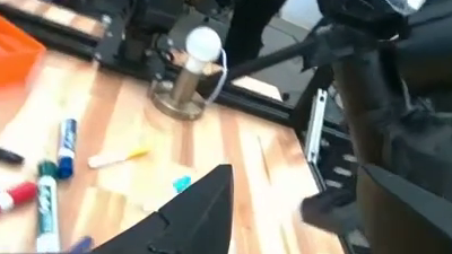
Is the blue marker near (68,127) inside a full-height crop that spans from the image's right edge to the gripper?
no

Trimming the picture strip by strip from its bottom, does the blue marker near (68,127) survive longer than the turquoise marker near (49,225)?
yes

